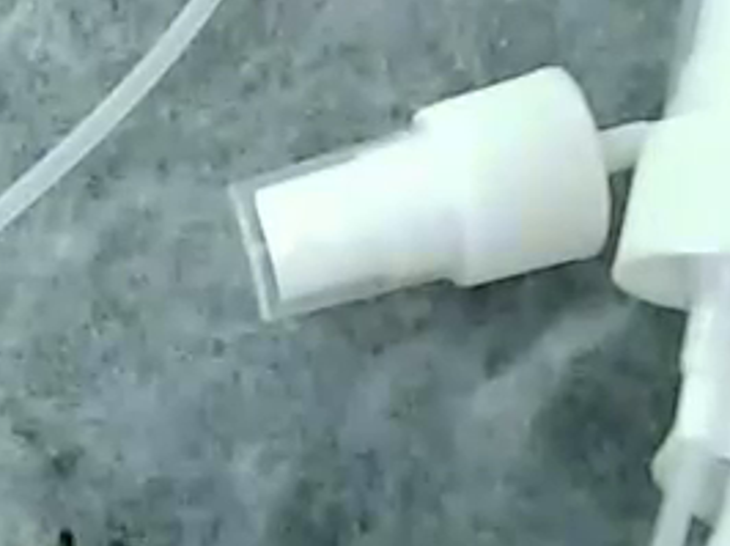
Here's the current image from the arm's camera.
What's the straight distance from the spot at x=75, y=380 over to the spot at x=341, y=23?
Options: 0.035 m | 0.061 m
0.061 m
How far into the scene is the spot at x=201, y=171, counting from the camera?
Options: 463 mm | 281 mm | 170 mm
170 mm
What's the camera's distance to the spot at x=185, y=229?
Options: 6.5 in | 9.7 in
6.5 in
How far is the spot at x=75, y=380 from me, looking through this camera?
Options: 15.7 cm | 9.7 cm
15.7 cm
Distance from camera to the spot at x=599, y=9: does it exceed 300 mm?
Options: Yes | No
No
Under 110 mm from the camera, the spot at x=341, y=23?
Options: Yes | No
No
